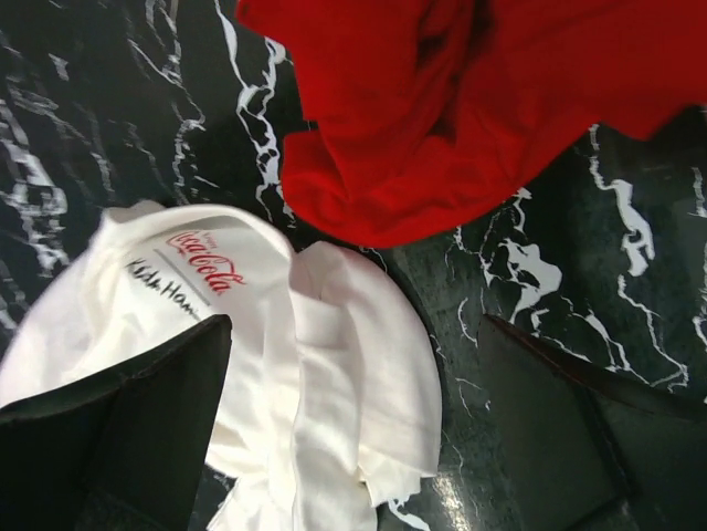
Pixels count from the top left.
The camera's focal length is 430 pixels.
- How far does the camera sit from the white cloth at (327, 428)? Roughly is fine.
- ~234 millimeters
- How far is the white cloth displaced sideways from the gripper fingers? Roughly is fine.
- left by 15 millimeters
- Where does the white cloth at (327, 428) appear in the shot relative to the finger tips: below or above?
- below
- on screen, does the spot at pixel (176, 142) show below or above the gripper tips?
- above
